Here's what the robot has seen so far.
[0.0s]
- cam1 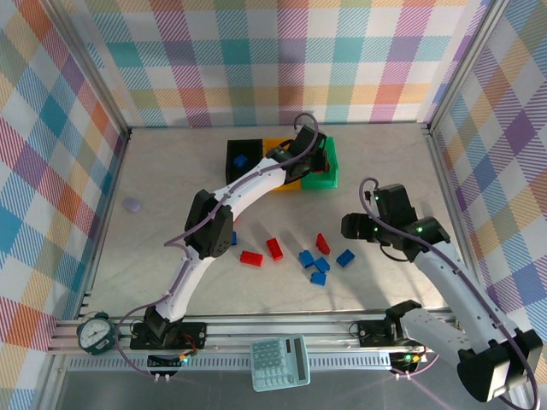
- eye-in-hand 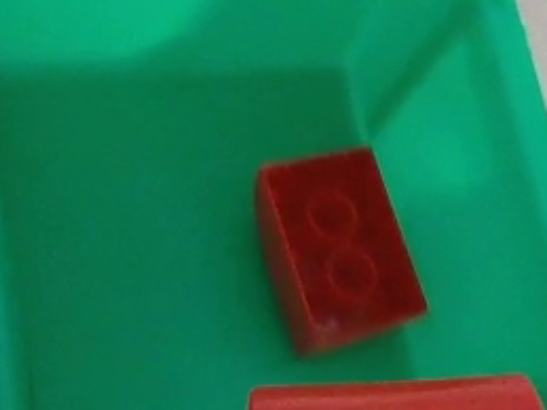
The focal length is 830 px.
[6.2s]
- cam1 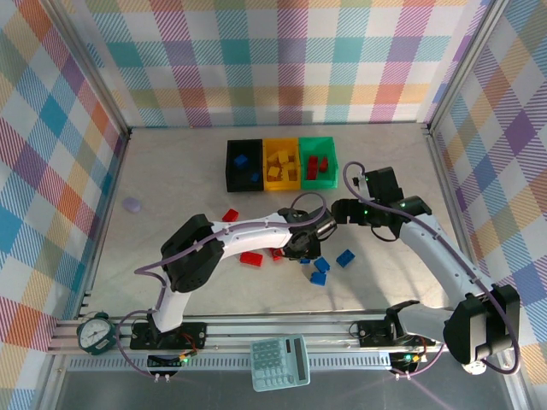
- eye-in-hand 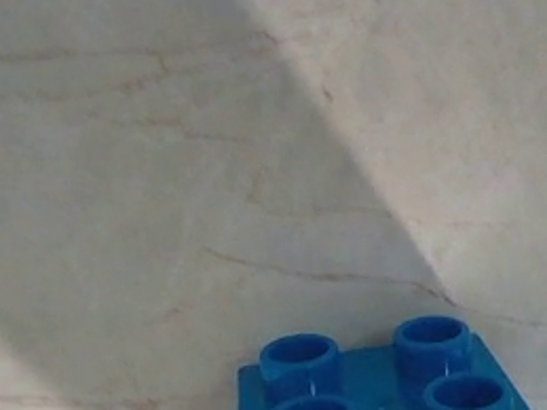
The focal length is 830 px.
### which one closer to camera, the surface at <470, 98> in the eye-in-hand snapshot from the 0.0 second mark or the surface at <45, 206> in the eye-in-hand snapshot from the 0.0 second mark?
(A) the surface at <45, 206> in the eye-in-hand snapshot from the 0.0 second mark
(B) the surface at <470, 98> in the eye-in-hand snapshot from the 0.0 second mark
B

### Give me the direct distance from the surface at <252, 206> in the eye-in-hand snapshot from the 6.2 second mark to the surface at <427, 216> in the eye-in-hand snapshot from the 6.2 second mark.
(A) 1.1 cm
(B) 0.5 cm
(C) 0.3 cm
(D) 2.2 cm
D

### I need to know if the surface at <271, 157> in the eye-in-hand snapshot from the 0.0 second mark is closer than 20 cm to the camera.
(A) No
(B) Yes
A

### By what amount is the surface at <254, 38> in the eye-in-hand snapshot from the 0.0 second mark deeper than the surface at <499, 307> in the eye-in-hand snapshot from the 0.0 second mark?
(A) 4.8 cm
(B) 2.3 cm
A

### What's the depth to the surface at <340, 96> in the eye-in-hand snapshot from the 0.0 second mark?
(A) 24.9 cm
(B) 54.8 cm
A

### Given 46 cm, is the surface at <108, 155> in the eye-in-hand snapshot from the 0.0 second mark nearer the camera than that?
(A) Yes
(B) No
A

